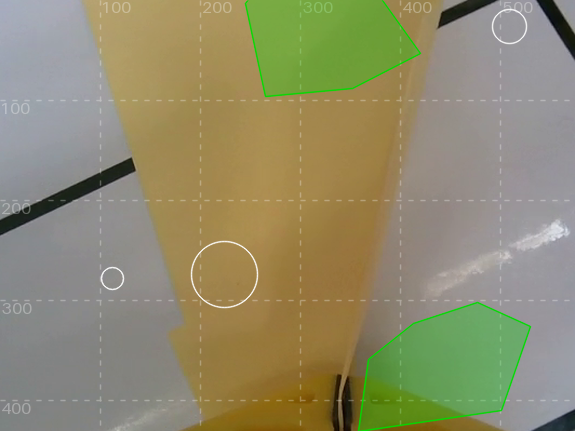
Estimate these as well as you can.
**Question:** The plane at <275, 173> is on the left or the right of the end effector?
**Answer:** Left.

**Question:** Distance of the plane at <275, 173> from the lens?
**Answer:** 4.2 inches.

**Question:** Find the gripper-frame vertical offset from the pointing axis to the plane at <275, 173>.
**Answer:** Up 1.6 inches.

